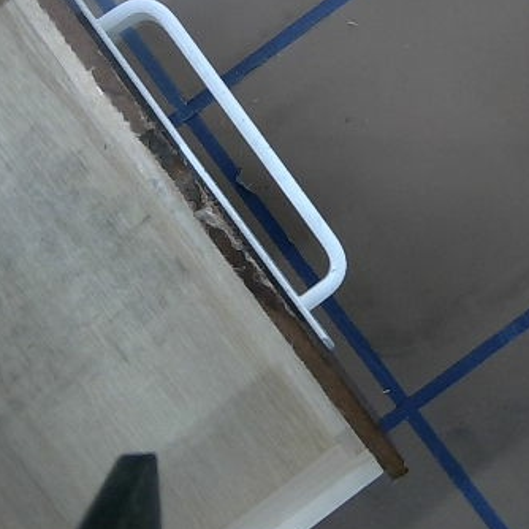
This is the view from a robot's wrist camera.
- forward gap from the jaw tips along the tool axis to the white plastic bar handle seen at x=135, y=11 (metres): 0.188
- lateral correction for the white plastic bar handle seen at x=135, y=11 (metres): 0.099 left
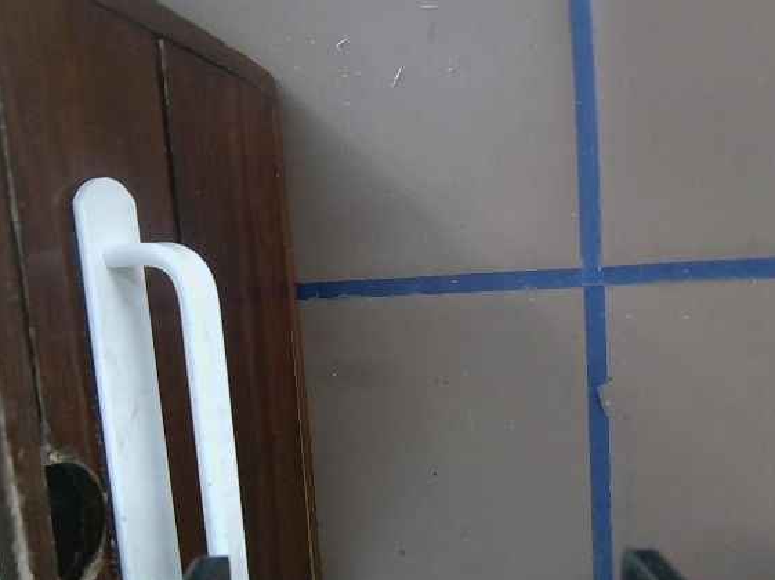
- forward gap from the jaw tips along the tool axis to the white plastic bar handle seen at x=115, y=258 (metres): 0.045
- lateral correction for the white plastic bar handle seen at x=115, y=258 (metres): 0.092 left
